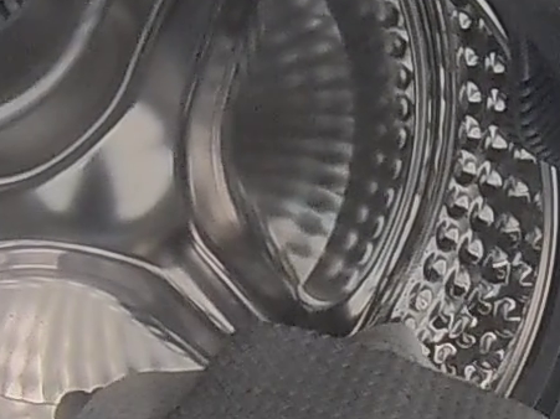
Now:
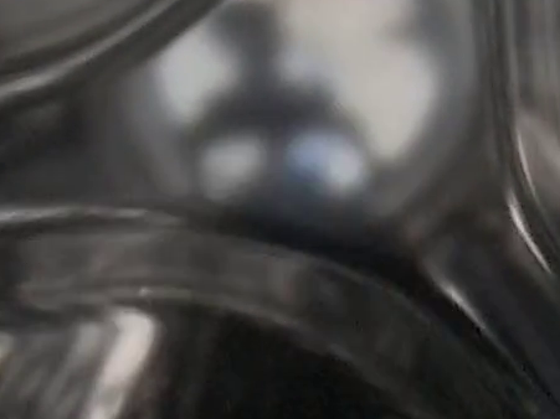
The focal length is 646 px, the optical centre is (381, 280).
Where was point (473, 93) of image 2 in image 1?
[177, 187]
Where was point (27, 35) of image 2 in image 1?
out of view
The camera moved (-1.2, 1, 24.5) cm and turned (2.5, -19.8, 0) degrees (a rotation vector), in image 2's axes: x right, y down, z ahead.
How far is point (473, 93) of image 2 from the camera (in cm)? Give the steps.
Match in image 1: (177, 187)
Lens distortion: too large to triangulate
Depth ≈ 17.0 cm
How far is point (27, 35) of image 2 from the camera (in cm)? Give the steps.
Match in image 1: out of view, so can't triangulate
Depth ≈ 14.2 cm
